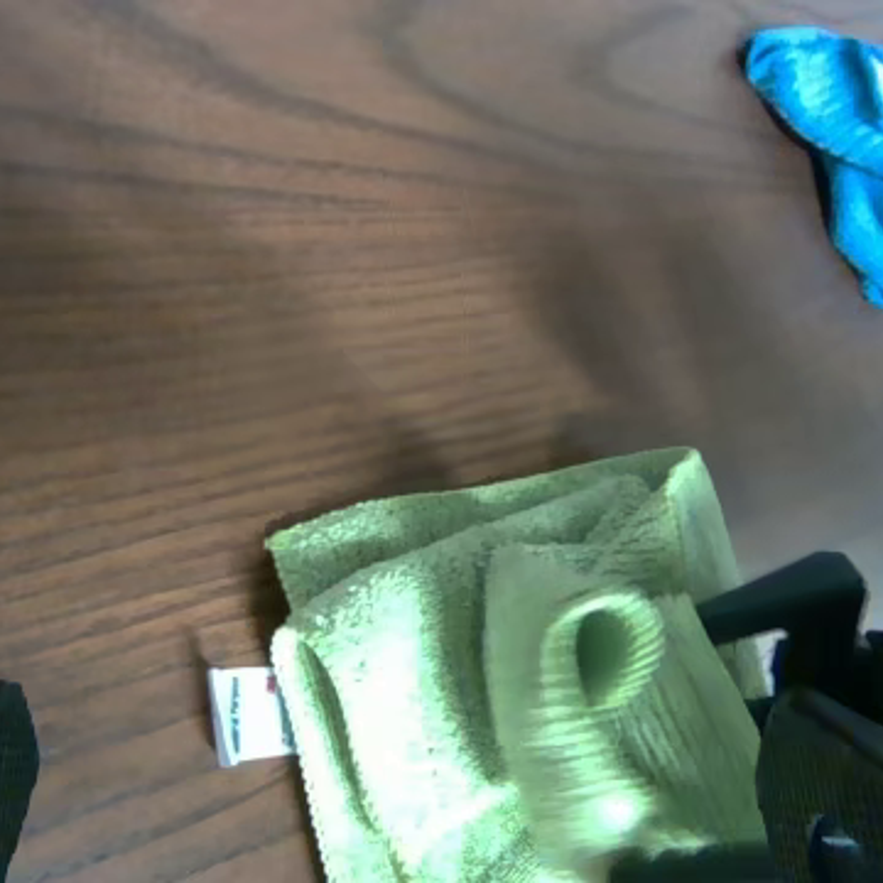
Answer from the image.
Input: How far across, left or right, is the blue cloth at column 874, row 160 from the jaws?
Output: right by 9.7 in
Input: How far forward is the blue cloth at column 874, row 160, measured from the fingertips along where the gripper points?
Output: 13.9 in
